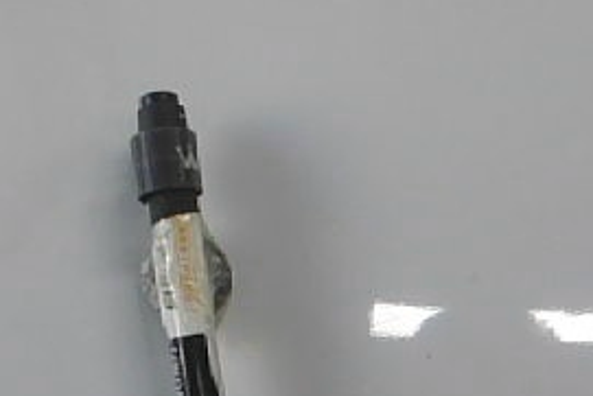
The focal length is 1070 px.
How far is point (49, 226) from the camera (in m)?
0.367
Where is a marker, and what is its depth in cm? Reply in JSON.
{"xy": [163, 143], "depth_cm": 33.9}
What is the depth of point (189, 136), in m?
0.344
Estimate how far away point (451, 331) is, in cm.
36.2
